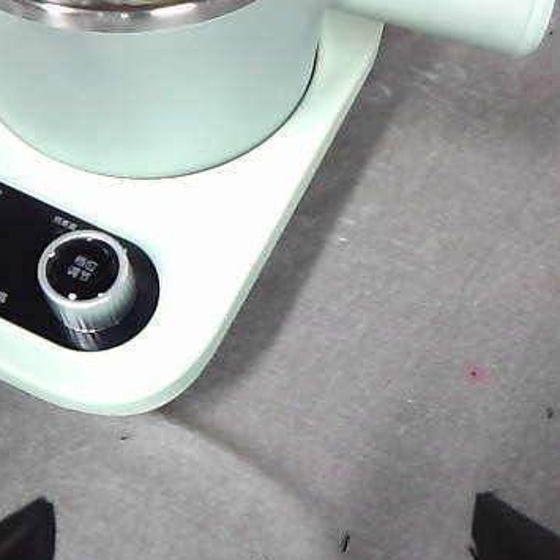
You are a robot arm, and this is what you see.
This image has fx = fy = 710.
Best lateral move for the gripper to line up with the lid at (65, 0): left.
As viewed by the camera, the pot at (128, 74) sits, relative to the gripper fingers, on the left.
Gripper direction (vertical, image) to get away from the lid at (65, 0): down.
